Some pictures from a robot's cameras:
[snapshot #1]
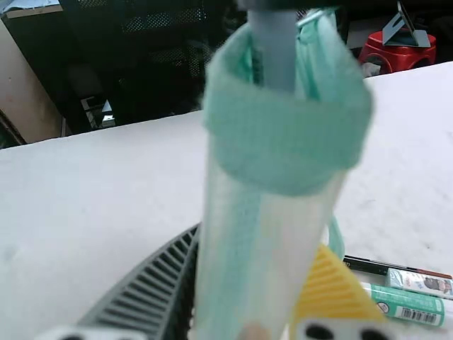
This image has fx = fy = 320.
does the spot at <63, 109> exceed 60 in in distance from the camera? no
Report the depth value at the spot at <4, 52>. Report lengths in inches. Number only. 36.8
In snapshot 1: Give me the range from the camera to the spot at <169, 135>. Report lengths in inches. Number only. 17.2
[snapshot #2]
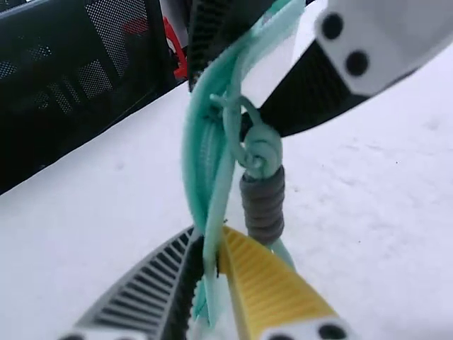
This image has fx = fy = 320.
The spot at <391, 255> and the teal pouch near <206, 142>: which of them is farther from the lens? spot at <391, 255>
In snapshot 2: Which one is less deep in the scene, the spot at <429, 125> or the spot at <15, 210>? spot at <429, 125>
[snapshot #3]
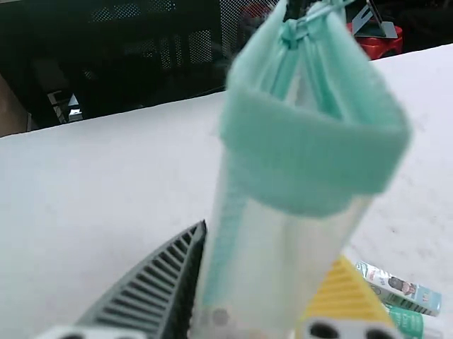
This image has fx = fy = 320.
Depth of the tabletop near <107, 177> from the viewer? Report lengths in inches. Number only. 14.7
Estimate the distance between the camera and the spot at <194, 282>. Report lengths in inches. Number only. 4.1
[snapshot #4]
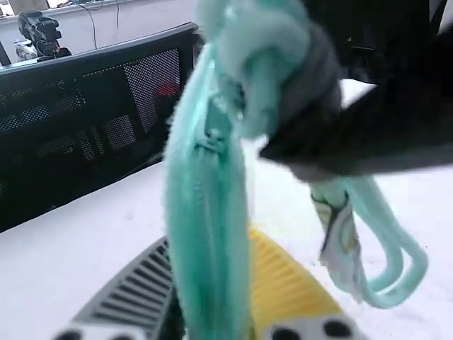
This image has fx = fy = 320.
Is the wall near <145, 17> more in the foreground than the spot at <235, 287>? no
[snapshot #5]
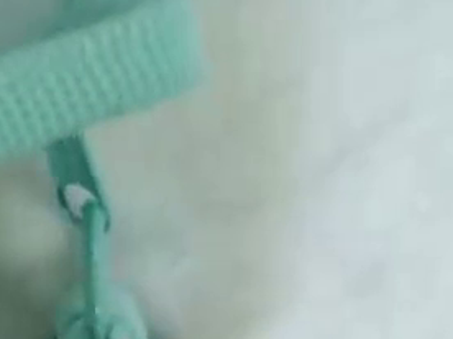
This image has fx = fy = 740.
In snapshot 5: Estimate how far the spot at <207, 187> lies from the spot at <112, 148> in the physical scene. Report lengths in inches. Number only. 0.6
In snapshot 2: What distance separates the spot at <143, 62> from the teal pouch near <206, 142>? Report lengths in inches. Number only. 23.7
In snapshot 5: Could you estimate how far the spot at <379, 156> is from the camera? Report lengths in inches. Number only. 4.9
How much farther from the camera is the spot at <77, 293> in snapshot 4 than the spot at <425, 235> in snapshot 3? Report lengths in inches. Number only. 2.4
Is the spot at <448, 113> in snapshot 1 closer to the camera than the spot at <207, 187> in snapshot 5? no
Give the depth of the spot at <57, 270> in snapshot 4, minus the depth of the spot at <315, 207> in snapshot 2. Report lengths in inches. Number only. 2.4
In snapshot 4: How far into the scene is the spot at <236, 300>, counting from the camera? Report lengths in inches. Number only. 3.5
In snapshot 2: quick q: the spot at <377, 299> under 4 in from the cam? no
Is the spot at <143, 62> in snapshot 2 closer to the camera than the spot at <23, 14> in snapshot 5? no
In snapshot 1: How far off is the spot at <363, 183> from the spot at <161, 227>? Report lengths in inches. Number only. 8.5
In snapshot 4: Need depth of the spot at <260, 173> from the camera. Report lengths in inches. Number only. 19.4
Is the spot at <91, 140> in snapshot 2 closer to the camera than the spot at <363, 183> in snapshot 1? no
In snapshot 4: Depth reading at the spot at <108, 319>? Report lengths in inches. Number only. 3.1
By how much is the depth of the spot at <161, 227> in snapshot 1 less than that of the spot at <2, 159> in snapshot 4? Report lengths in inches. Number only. 7.6
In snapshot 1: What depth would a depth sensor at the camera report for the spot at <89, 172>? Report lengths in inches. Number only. 15.3
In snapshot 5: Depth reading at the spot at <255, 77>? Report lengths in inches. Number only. 4.5
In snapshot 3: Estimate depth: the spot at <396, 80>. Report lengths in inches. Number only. 20.1
